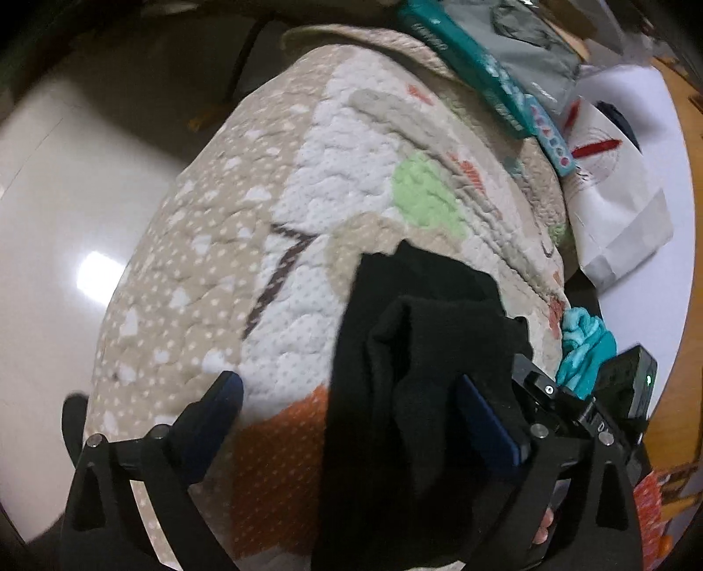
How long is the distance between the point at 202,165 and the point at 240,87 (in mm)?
431

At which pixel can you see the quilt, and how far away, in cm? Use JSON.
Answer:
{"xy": [308, 184], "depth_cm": 14.7}

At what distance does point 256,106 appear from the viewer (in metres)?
0.169

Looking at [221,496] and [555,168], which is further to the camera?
[555,168]

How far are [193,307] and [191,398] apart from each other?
0.140 ft

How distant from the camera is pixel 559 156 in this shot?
1.398 feet

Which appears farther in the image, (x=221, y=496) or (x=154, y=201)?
(x=154, y=201)

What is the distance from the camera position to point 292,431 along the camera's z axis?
111mm

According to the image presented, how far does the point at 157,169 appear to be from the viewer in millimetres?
374

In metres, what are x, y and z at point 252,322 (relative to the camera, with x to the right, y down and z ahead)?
(-0.045, 0.012, 0.118)

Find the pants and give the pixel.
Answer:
(422, 395)

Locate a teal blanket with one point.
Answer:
(585, 347)

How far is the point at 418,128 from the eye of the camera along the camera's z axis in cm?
22.3

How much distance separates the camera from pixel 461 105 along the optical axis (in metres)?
0.339

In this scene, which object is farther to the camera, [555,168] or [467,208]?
[555,168]

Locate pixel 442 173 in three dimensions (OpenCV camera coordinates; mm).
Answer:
(86, -115, 226)

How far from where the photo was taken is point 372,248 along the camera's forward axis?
0.512 feet

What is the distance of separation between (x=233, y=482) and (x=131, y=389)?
0.220 feet

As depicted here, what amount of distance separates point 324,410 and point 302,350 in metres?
0.031

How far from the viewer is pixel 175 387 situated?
9.9 cm
